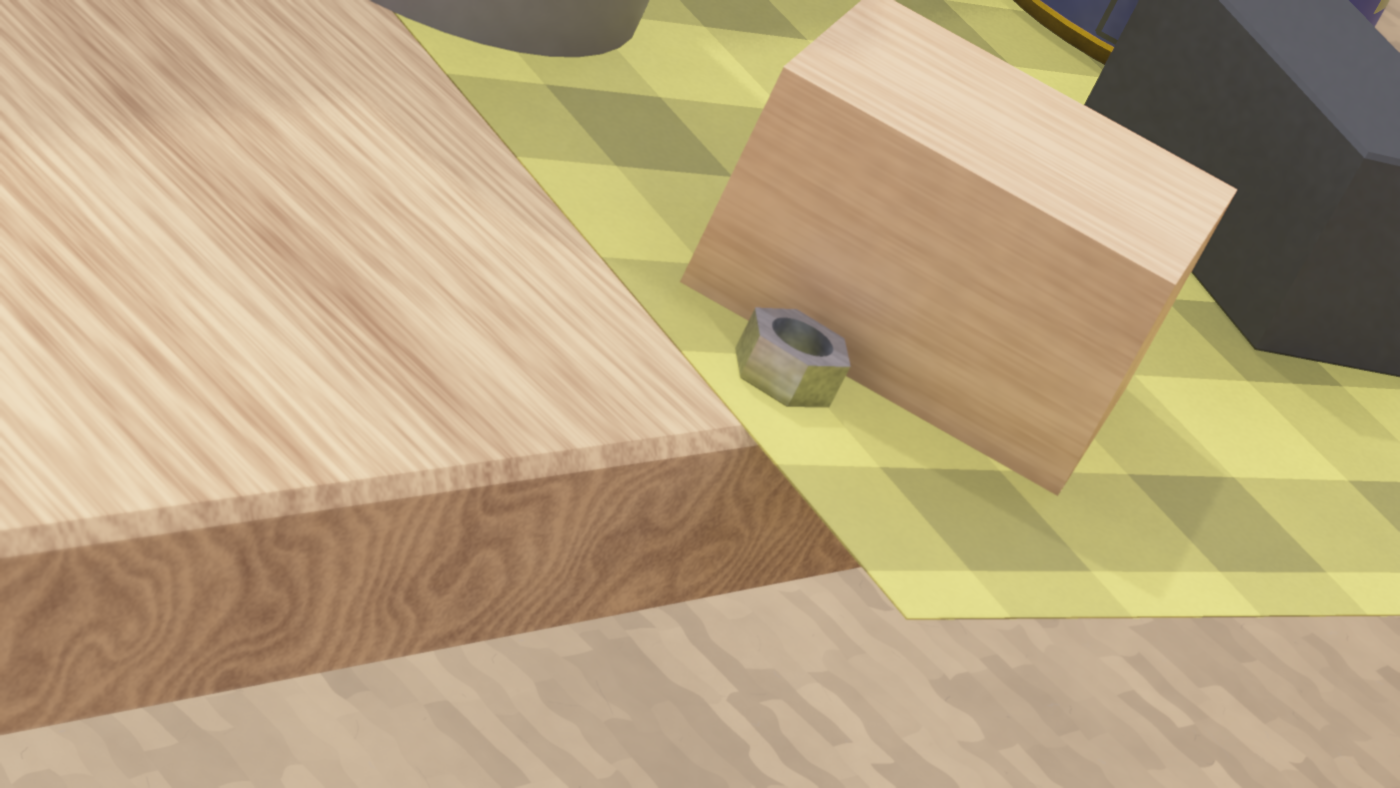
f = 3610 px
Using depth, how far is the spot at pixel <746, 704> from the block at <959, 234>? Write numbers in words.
One hundred seventy-seven centimetres.
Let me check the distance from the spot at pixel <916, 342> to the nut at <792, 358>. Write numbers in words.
Two centimetres.
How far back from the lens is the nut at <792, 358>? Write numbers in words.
Forty-six centimetres.
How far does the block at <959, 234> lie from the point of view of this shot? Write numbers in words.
Forty-seven centimetres.
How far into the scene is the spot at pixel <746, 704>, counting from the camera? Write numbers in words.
Two hundred twenty-three centimetres.
